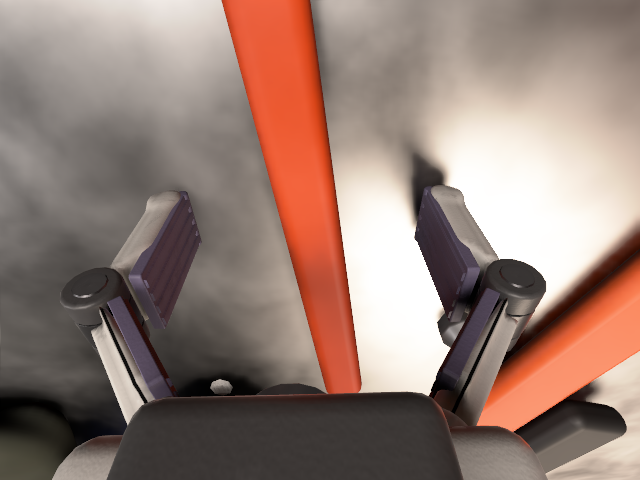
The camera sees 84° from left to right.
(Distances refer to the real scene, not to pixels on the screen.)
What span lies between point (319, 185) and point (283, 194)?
0.013 metres

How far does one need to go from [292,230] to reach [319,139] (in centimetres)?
3.6

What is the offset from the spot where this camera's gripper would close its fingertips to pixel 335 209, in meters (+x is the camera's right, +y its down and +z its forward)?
(0.010, -0.003, -0.008)

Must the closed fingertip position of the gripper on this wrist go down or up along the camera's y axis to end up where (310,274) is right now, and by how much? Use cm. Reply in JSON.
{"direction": "down", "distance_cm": 2.1}

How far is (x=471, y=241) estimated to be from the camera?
0.347 ft

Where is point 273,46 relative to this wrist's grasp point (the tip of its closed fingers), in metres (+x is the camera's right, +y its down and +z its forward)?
(-0.007, -0.042, -0.045)

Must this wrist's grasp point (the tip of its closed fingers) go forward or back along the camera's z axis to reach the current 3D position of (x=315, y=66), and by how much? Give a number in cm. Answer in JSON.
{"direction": "back", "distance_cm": 3.9}

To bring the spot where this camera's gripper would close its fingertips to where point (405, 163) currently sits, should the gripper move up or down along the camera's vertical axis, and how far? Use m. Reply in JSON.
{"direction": "up", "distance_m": 0.020}

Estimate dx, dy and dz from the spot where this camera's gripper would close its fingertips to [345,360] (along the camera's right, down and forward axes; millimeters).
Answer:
(18, 70, 50)

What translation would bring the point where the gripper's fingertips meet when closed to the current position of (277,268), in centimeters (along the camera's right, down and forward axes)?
(-1.4, 2.0, 2.2)

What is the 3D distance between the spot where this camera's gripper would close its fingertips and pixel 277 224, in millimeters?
14

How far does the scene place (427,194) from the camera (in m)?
0.129

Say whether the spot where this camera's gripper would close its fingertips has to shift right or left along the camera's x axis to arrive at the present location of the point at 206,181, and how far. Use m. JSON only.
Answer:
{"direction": "left", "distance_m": 0.036}

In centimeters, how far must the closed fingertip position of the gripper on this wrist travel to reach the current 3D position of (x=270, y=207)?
1.5

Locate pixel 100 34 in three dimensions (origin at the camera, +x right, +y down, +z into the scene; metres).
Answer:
(-0.061, -0.057, 0.099)

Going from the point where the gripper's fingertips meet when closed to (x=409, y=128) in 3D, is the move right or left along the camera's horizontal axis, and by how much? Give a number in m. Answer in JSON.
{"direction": "right", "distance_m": 0.035}

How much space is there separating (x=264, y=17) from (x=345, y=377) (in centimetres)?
17.2

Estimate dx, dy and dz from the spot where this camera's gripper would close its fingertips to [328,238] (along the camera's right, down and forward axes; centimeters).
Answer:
(0.8, 0.7, -0.3)

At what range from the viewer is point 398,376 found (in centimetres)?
22.2

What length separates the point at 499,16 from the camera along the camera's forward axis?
99 mm
